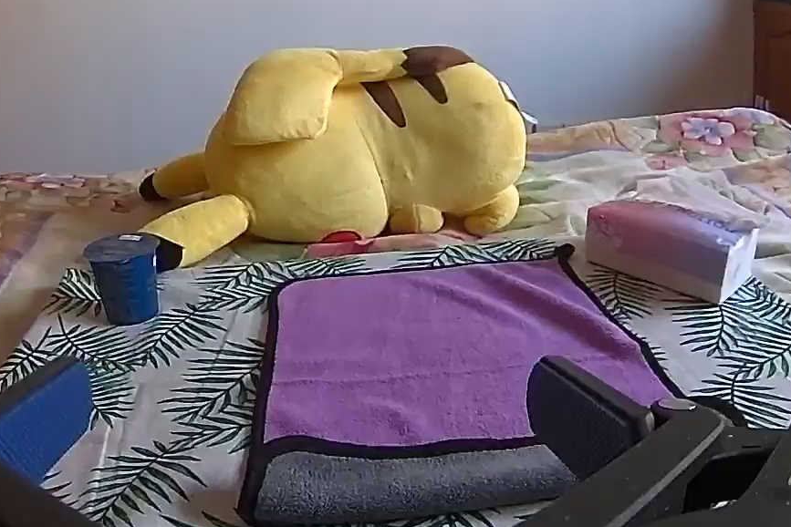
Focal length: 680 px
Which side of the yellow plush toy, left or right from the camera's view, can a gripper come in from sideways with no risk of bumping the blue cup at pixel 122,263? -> Right
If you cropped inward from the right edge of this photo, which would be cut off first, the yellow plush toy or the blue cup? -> The yellow plush toy
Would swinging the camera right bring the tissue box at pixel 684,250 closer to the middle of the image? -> Yes
